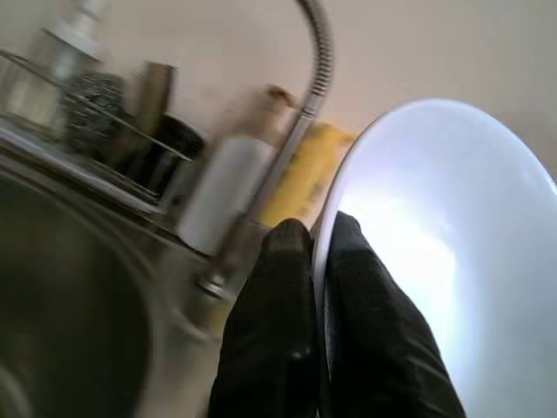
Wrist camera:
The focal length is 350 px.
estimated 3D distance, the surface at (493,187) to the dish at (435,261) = 39 mm.
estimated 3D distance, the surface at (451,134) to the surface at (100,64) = 369 mm.
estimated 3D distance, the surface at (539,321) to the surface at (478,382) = 36 mm.
